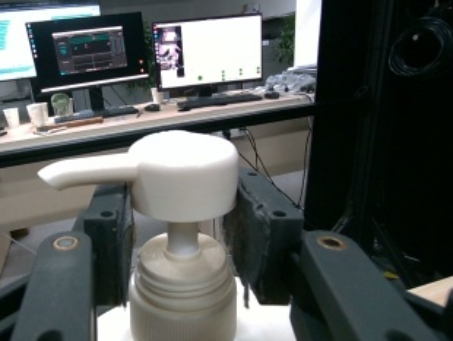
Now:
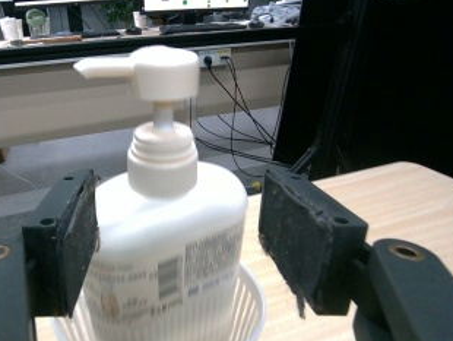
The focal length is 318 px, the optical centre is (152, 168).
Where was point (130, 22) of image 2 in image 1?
[149, 96]
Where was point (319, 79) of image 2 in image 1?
[342, 150]
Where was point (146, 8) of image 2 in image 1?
[163, 85]
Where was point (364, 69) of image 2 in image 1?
[389, 139]
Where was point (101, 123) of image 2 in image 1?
hidden
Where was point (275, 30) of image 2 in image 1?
[292, 108]
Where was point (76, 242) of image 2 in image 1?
on the gripper
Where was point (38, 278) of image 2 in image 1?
on the gripper
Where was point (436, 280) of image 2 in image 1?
on the gripper
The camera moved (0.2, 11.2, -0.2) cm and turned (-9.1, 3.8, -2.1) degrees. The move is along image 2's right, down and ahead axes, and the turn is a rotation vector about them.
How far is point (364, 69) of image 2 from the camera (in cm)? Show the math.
In image 1: (389, 139)
Lens distortion: small
Without the rotation = (389, 139) rotated by (9.1, -3.8, 2.1) degrees = (365, 98)
Shift in y = 98 - 69 = 29 px
Pixels from centre = 98 - 168 = -70 px
Depth = (focal length * move down - pixels from centre * move ahead) / shift = (318 * 11.2 - (-70) * (-0.2)) / 29 = (3561.6 - 14) / 29 = 3547.6 / 29 = 122.3 cm
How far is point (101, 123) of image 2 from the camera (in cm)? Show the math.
In image 1: hidden, so can't triangulate
Depth ≈ 154.1 cm
